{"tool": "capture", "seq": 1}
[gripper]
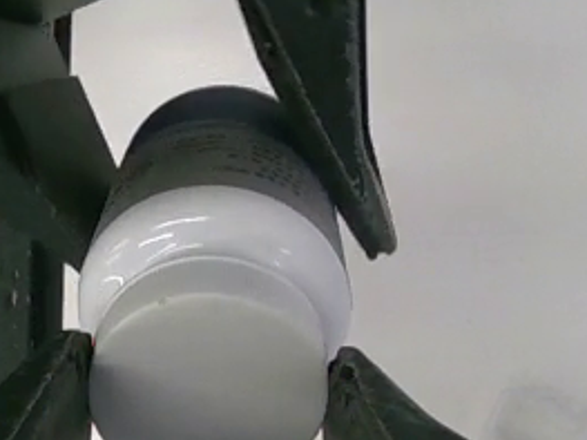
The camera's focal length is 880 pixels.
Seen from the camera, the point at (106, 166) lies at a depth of 21.3 centimetres.
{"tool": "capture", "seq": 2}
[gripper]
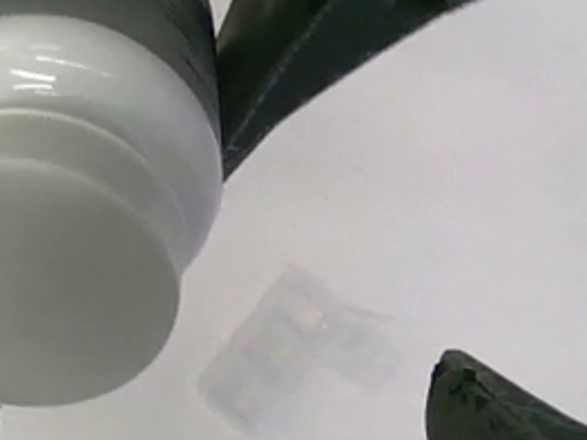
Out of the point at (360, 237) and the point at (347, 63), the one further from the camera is the point at (360, 237).
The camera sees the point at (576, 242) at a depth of 57.2 centimetres.
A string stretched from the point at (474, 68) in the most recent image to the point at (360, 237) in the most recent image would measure 12.8 centimetres.
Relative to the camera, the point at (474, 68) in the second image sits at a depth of 54.4 centimetres.
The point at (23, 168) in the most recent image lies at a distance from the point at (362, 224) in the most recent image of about 42.3 centimetres.
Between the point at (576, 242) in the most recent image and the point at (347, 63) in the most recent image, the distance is 46.2 centimetres.
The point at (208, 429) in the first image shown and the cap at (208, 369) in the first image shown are 1.2 centimetres apart.
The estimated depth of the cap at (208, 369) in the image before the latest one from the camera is 13.7 centimetres.
